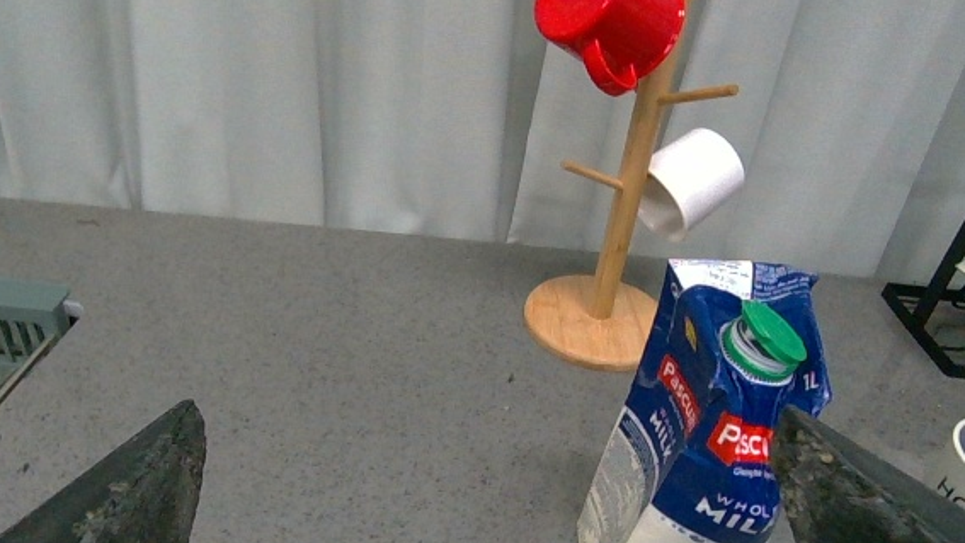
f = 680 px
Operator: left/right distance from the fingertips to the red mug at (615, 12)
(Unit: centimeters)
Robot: right 11
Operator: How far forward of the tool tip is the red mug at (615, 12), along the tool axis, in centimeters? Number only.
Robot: 36
